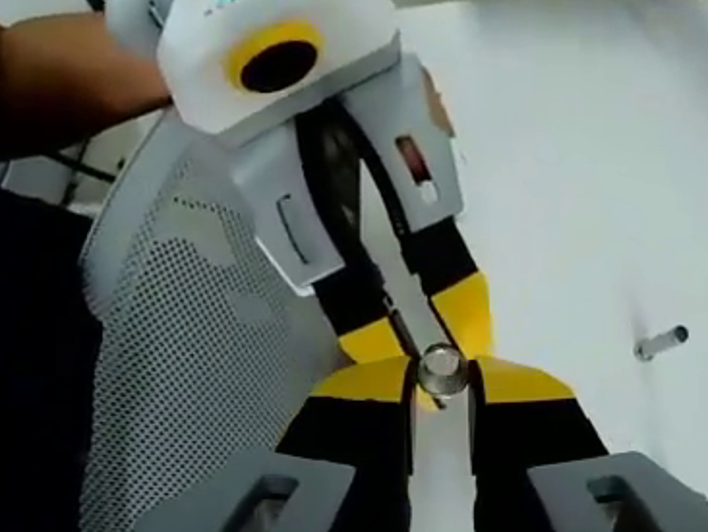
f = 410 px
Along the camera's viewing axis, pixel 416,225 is 14.5 cm out.
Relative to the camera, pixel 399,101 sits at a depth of 13.7 cm.
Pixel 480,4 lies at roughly 40.2 cm from the camera.
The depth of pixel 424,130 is 13.8 cm.
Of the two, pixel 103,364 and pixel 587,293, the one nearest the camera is pixel 103,364.
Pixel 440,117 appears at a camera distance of 14.0 cm.
